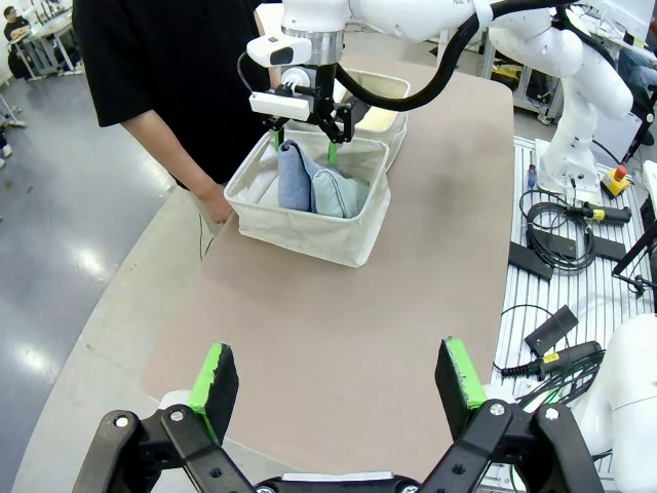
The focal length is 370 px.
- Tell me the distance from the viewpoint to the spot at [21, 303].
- Approx. 69.1 in
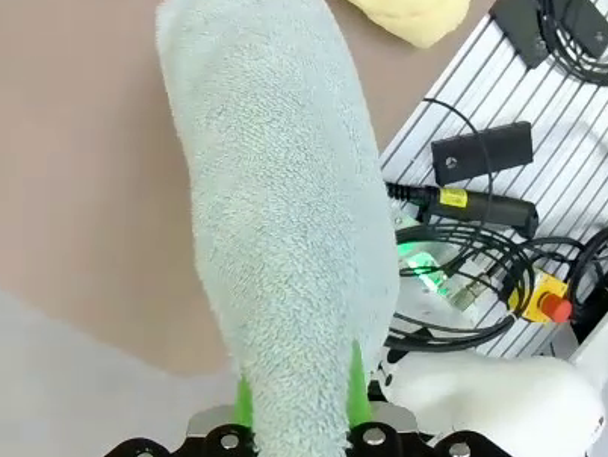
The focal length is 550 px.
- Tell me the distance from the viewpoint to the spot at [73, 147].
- Approx. 19.4 in
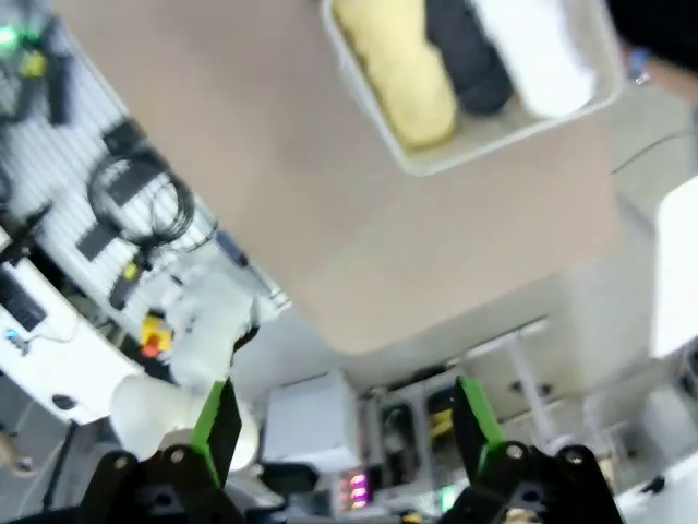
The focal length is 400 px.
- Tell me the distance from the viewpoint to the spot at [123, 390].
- Approx. 19.4 in
